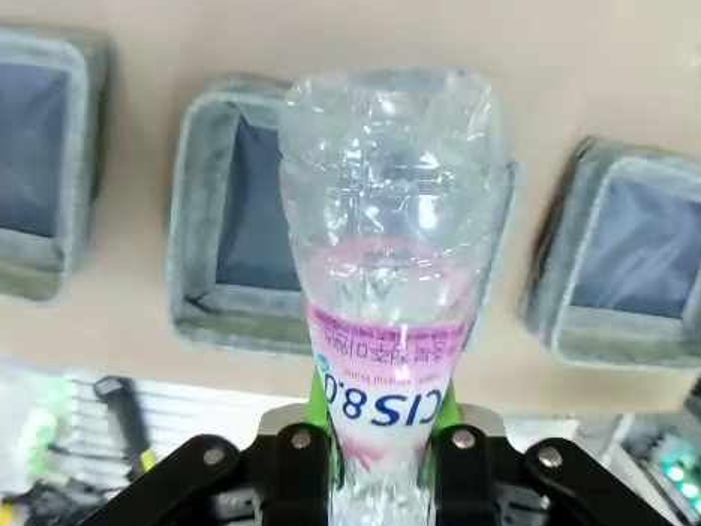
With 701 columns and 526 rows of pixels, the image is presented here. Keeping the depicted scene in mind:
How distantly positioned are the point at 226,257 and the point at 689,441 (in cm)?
175.8

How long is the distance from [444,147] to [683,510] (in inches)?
96.79

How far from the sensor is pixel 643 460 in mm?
2092

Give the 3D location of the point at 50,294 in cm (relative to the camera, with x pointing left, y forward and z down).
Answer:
(26.1, 42.4, 2.9)

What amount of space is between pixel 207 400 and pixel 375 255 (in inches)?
28.00

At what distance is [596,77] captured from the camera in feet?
1.64

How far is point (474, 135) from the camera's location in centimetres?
10.0

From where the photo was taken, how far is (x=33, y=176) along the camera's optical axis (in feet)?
1.49

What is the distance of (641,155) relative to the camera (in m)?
0.48

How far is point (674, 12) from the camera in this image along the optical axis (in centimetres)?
48.0

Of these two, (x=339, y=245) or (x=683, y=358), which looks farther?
(x=683, y=358)

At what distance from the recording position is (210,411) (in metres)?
0.76

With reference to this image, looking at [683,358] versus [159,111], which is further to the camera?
[683,358]

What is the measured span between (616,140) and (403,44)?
25.8 cm

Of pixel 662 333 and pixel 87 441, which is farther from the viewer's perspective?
pixel 87 441

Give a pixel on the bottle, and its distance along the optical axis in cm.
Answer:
(387, 264), 10.2 cm

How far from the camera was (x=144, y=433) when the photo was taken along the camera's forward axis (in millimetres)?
739

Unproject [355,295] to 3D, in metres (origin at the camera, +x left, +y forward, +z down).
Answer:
(-0.001, 0.105, 0.006)
